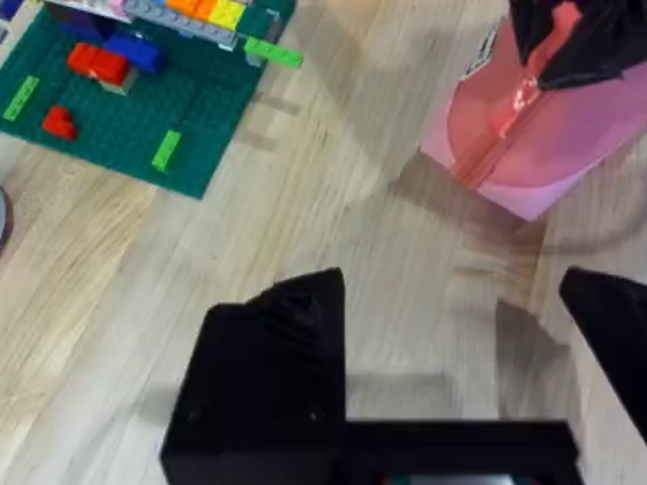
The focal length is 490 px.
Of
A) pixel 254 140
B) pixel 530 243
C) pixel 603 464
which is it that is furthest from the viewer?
pixel 254 140

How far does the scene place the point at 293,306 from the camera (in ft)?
0.54

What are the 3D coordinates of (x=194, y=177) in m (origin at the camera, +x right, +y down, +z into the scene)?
(-0.077, -0.039, 0.299)

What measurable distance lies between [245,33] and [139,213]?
0.12m

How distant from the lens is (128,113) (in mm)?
313

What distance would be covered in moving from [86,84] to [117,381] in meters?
0.19

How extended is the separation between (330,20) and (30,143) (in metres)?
0.21

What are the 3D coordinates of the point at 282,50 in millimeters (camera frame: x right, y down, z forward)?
(-22, -103, 264)

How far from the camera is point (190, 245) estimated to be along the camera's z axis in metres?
0.29

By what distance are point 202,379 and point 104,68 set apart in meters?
0.24

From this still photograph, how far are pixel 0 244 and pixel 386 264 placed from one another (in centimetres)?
22.3

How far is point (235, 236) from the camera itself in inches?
11.43

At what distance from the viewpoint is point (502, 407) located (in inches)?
10.08

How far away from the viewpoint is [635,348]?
159 mm

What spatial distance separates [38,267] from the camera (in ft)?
0.94

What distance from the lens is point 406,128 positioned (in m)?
0.31

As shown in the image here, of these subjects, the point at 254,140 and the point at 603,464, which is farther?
the point at 254,140

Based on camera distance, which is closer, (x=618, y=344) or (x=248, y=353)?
(x=248, y=353)

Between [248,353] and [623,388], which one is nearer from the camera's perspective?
[248,353]

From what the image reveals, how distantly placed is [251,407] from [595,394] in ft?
0.71

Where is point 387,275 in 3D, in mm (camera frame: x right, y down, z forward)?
(37, 19, 281)

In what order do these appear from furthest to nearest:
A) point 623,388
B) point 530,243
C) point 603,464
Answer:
1. point 530,243
2. point 603,464
3. point 623,388

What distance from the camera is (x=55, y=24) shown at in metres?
0.34
